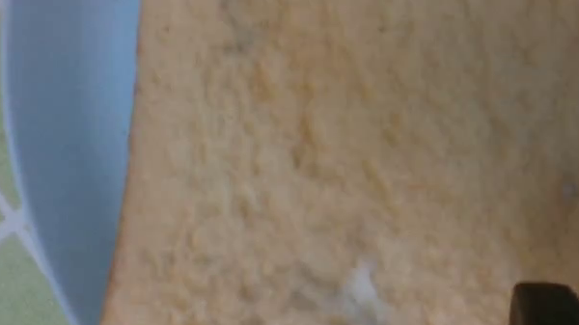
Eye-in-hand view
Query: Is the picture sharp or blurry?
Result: Somewhat blurry.
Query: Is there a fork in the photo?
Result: No, there isn't.
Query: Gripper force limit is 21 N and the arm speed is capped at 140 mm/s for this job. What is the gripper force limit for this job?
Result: The gripper force limit is 21 N.
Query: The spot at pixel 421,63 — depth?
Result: 13.2 cm
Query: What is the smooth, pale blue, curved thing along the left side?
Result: It looks like part of a plate or shallow dish.
